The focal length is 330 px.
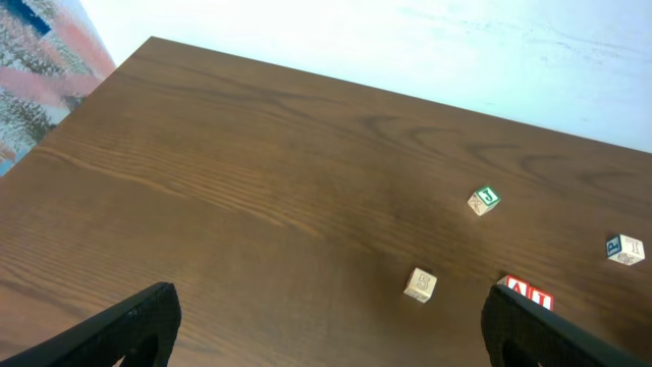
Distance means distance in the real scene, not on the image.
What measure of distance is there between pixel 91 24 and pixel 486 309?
1.062 meters

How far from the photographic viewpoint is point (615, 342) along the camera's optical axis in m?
0.424

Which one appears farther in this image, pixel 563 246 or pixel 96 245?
pixel 563 246

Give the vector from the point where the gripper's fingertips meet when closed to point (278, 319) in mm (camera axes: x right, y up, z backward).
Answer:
(-62, -139, -325)

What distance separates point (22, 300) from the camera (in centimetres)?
41.9

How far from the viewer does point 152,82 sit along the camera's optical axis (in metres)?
0.656

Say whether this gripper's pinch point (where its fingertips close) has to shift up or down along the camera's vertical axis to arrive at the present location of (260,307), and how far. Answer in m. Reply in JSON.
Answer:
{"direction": "down", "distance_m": 0.127}

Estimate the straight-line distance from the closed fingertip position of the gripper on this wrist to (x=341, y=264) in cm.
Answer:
37.9

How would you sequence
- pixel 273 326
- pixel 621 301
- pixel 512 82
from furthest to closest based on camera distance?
pixel 512 82
pixel 621 301
pixel 273 326

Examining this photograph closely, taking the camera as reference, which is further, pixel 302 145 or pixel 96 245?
pixel 302 145

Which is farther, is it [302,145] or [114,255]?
[302,145]

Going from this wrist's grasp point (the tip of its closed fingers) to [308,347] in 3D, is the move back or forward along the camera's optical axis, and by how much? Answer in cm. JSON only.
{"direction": "forward", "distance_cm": 31.0}

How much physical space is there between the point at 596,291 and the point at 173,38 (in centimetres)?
92.6

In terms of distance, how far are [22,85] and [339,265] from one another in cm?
82.1

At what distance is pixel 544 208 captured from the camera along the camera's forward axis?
0.533 metres

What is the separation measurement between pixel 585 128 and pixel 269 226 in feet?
2.090

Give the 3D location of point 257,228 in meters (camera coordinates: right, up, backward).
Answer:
(-0.105, -0.067, -0.489)

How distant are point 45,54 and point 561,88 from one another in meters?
1.093

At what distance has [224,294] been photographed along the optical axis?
435 mm

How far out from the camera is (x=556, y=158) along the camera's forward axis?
594 millimetres

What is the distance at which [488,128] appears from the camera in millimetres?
627

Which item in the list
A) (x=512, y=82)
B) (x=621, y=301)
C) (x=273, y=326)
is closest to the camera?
(x=273, y=326)

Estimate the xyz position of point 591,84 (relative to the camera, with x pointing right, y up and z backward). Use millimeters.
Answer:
(465, 176, -579)

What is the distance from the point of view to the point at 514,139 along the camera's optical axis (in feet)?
2.019

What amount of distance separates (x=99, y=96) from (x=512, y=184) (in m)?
0.772

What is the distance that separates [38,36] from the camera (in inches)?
28.36

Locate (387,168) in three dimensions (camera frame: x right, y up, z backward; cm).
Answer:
(10.0, 2.5, -56.3)
